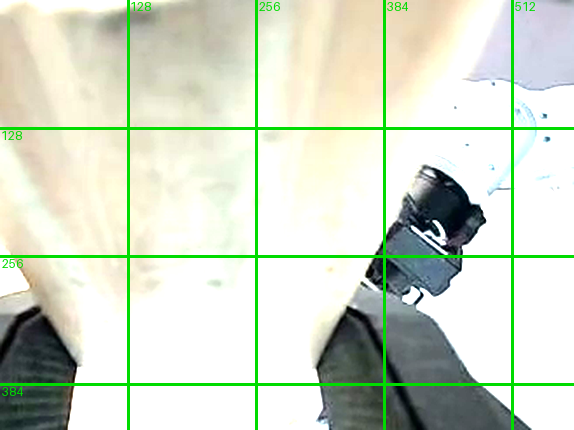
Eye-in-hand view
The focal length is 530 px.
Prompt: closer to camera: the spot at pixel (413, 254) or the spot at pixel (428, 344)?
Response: The spot at pixel (428, 344).

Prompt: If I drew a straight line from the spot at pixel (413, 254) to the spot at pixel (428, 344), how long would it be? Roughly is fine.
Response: 22 centimeters.

